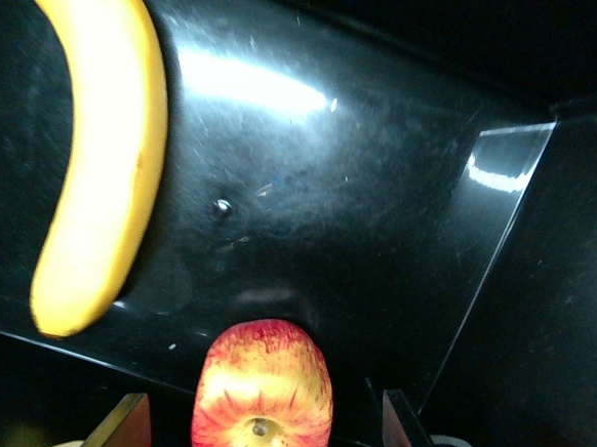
Between the apple and the banana, the end effector is closest to the apple.
